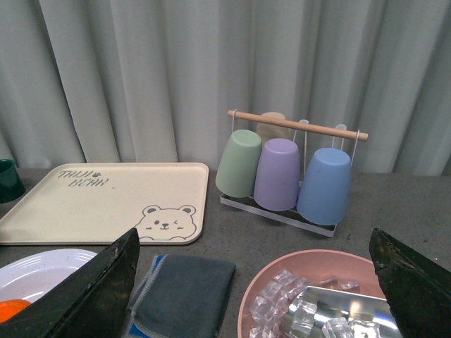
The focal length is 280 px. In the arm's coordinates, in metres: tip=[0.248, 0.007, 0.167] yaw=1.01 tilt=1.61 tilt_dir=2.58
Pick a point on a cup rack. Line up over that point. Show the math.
Cup rack: at (292, 217)
Spot straight below the gripper: below the image
Error right in the image ≈ 0.104 m
Error up in the image ≈ 0.338 m
Image right, in the arm's axes = (cos(yaw), sin(yaw)) = (cos(1.01), sin(1.01)) = (0.532, 0.847)
Image up, in the arm's axes = (-sin(yaw), cos(yaw)) = (-0.847, 0.532)
Move = error right × image right + error up × image up = 0.104 × (0.532, 0.847) + 0.338 × (-0.847, 0.532) = (-0.231, 0.268) m
Target = tip + move = (0.248, 0.007) + (-0.231, 0.268) = (0.017, 0.275) m
Distance to move = √((-0.231)² + 0.268²) = 0.354 m
Lined up before moving (within 0.02 m)? 0.354 ≥ 0.02, so no
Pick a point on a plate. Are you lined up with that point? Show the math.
Plate: at (32, 276)
Spot straight below the gripper: below the image
Error right in the image ≈ -0.294 m
Error up in the image ≈ 0.203 m
Image right, in the arm's axes = (cos(yaw), sin(yaw)) = (cos(1.01), sin(1.01)) = (0.532, 0.847)
Image up, in the arm's axes = (-sin(yaw), cos(yaw)) = (-0.847, 0.532)
Move = error right × image right + error up × image up = -0.294 × (0.532, 0.847) + 0.203 × (-0.847, 0.532) = (-0.328, -0.141) m
Target = tip + move = (0.248, 0.007) + (-0.328, -0.141) = (-0.080, -0.134) m
Distance to move = √((-0.328)² + (-0.141)²) = 0.357 m
Lined up (within 0.02 m)? 0.357 ≥ 0.02, so no
